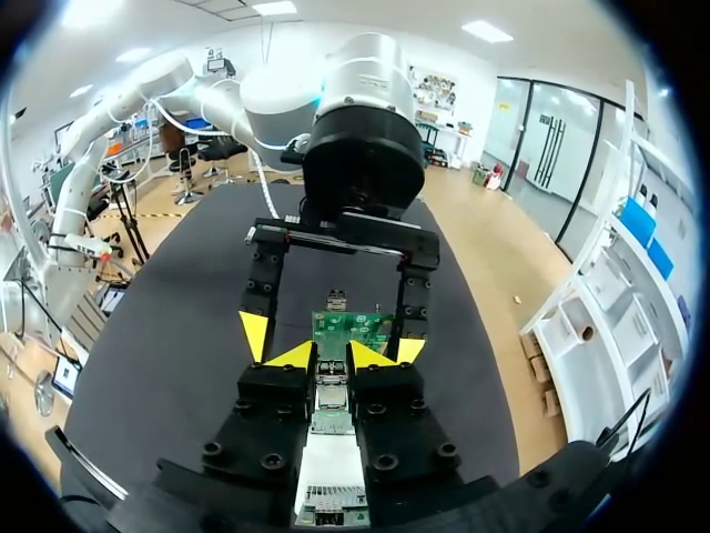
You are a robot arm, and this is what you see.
In this photo, of pixel column 529, row 358 and pixel column 498, row 278, the one closer to the camera is pixel column 529, row 358.
Measured from the camera, the farther of pixel column 368, row 80 and pixel column 488, row 263 is pixel column 488, row 263.
The Euclidean distance from pixel column 498, row 278 to pixel column 308, row 194 measures 1.956 metres.
Pixel column 408, row 265 has a depth from the camera of 0.161 metres.
Between pixel column 455, row 153 and pixel column 308, row 194, the lens is nearest to pixel column 308, row 194.
